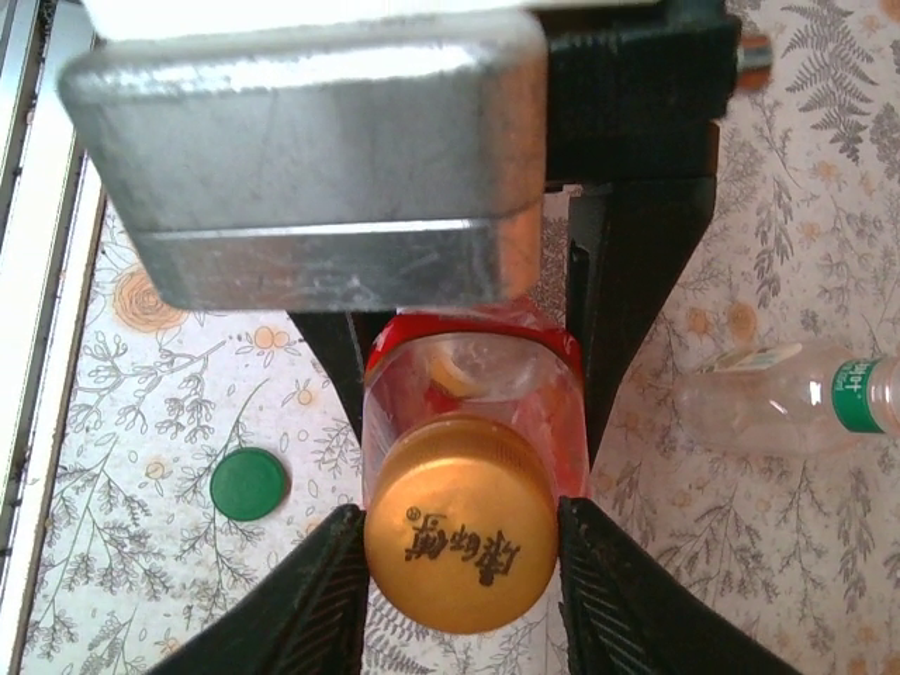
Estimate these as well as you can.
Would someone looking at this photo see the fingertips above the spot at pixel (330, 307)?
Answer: No
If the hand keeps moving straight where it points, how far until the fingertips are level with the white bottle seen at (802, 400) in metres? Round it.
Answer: About 0.18 metres
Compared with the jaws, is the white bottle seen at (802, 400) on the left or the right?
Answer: Right
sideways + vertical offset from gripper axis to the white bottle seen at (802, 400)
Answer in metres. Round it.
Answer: Right: 0.19 metres, then down: 0.09 metres
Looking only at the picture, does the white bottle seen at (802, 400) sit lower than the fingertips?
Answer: No
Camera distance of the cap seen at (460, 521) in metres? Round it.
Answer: About 0.08 metres
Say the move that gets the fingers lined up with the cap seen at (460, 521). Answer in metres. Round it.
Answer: Left: 0.00 metres, then up: 0.01 metres
